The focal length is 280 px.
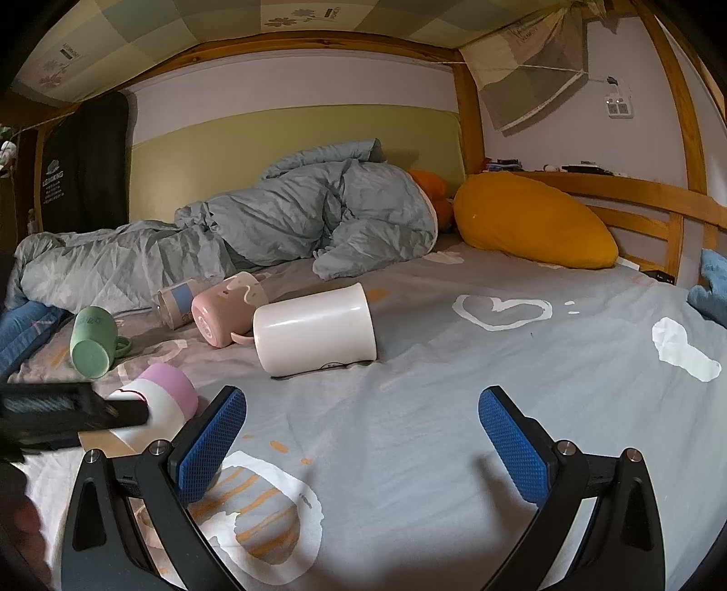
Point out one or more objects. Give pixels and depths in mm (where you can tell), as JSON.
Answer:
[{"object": "green mug", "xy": [92, 341]}, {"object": "grey duvet", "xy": [296, 223], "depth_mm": 698}, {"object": "white mug", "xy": [314, 331], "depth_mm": 251}, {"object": "yellow pillow", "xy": [531, 223], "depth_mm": 552}, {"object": "pink mug", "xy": [223, 307], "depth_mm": 329}, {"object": "wooden rail", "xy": [654, 200]}]

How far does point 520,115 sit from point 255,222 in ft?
3.271

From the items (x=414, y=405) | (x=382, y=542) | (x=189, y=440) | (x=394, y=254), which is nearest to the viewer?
(x=189, y=440)

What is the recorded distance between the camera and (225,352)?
1.063ft

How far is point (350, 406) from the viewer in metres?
0.218

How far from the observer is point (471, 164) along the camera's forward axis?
1.107m

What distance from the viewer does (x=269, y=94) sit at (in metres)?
0.790

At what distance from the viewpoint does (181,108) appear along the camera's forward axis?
2.257 feet

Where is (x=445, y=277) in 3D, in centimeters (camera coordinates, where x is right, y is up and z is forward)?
(15.6, 5.4, 50.7)

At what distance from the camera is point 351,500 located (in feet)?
0.448

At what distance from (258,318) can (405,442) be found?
0.172m

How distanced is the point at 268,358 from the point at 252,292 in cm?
14.7

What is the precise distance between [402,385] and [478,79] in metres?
1.281

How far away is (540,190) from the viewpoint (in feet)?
1.820

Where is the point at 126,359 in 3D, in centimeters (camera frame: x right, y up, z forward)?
(-36.3, -8.2, 30.9)

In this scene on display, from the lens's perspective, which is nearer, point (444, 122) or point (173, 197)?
point (173, 197)

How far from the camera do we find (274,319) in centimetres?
25.2

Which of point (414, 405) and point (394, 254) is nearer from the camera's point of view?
point (414, 405)
